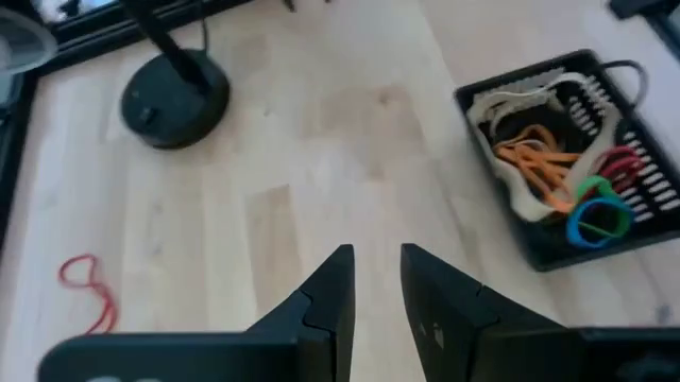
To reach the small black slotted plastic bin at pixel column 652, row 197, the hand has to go right.
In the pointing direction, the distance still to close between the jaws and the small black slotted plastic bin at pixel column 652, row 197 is 130 mm.
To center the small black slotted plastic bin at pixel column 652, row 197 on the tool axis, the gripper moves 208 mm to the right and 28 mm down.
